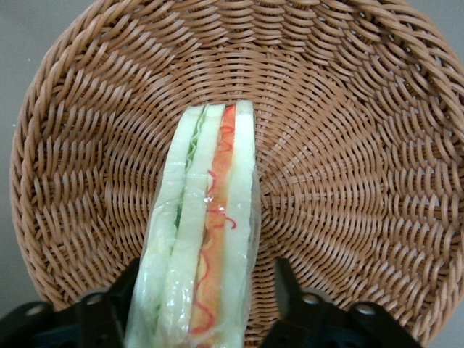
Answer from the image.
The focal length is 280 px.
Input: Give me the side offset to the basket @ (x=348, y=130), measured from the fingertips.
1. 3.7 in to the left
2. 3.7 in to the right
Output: 2
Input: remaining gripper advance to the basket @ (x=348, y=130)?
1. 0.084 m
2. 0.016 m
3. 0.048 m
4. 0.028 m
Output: 3
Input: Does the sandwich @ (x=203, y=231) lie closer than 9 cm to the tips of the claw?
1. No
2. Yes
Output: 2
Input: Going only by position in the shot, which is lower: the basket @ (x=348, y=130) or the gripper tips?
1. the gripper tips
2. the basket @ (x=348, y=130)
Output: 1
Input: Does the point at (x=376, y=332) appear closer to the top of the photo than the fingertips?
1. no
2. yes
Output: 1
